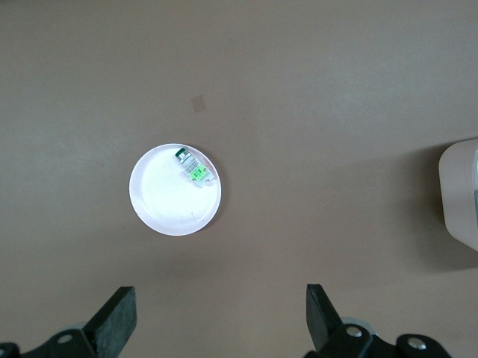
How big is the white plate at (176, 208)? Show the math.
True size: about 18.5 cm
Edges: (175, 144), (175, 235)
Size in the image = 235 - 144 = 91 px
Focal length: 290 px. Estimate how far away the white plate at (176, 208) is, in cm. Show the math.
Depth = focal length * true size / size in the image = 290 * 18.5 / 91 = 59.0 cm
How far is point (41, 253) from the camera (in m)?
0.623
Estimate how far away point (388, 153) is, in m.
0.562
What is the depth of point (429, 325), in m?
0.594
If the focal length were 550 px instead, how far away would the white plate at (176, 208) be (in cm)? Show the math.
Depth = focal length * true size / size in the image = 550 * 18.5 / 91 = 111.8 cm
